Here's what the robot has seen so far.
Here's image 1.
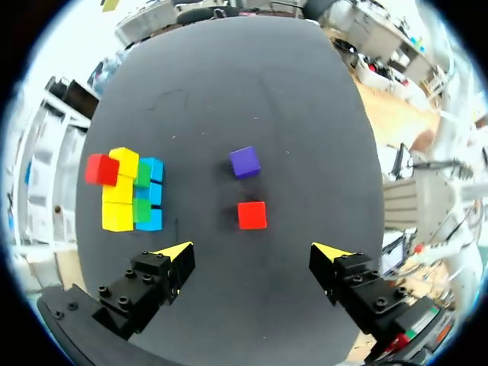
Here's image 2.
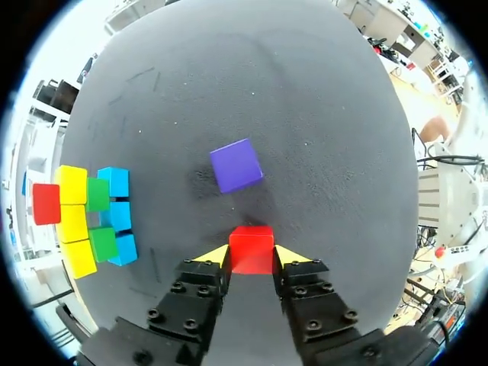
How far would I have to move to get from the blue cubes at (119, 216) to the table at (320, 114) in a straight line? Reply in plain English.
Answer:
The estimated distance from the table at (320, 114) to the blue cubes at (119, 216) is 22.7 centimeters.
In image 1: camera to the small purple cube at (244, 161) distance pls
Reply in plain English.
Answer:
The small purple cube at (244, 161) lies at roughly 18.6 centimeters from the camera.
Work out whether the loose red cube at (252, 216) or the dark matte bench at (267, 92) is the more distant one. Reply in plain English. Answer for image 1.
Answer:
Between the loose red cube at (252, 216) and the dark matte bench at (267, 92), the more distant from the lens is the dark matte bench.
